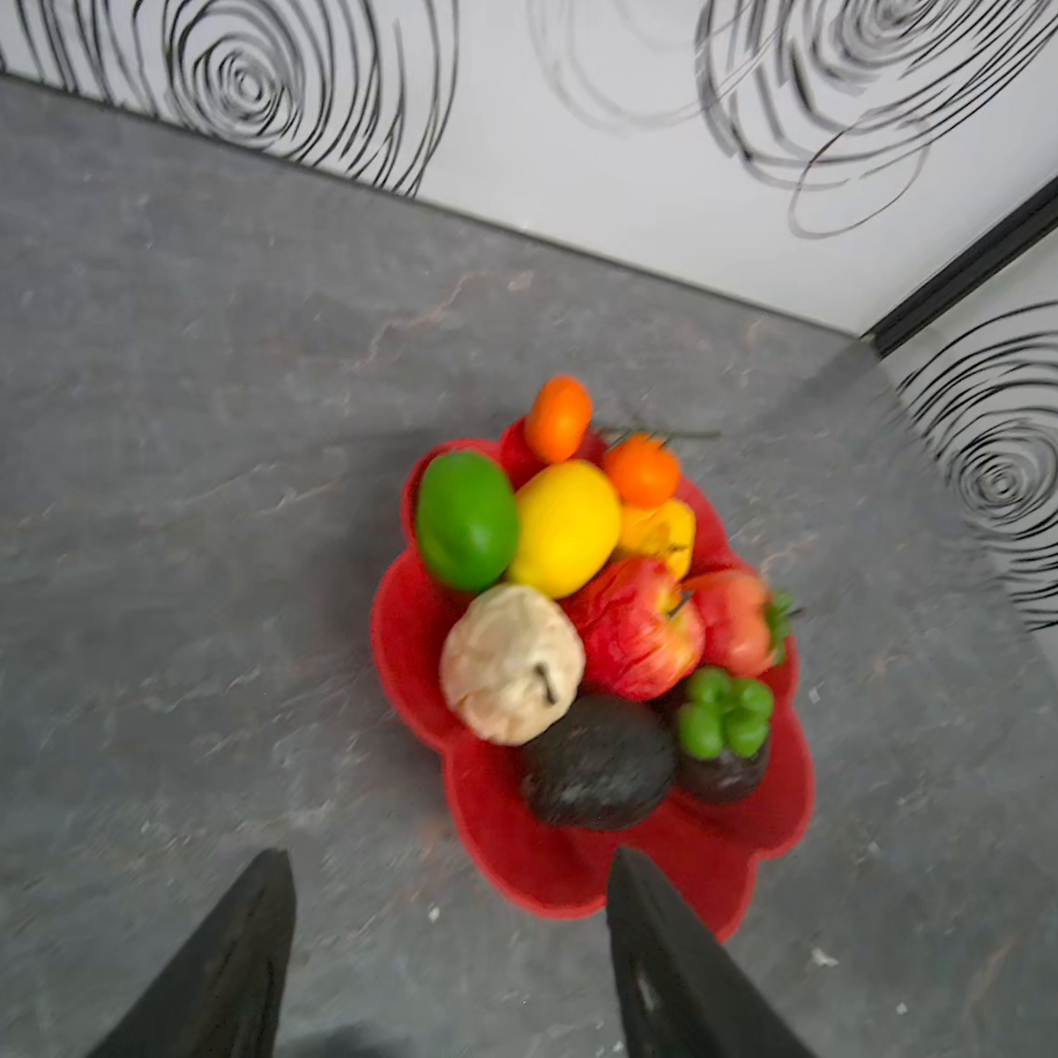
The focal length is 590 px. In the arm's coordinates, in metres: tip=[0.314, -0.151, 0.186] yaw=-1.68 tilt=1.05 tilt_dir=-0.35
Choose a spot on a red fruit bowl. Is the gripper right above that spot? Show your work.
Red fruit bowl: pixel (543, 865)
Going straight down, the gripper lands at: (270, 902)
Offset right in the picture ≈ 0.104 m
Offset up in the picture ≈ 0.011 m
Picture right, in the arm's axes = (cos(yaw), sin(yaw)) = (cos(-1.68), sin(-1.68)) = (-0.109, -0.994)
Picture up, in the arm's axes = (-sin(yaw), cos(yaw)) = (0.994, -0.109)
Move = offset right * picture right + offset up * picture up = 0.104 * (-0.109, -0.994) + 0.011 * (0.994, -0.109) = (0.000, -0.105) m
New position = tip + move = (0.314, -0.151) + (0.000, -0.105) = (0.314, -0.256) m
Length of the move = sqrt(0.000^2 + (-0.105)^2) = 0.105 m
Lined up (within 0.02 m)? 0.105 >= 0.02, so no
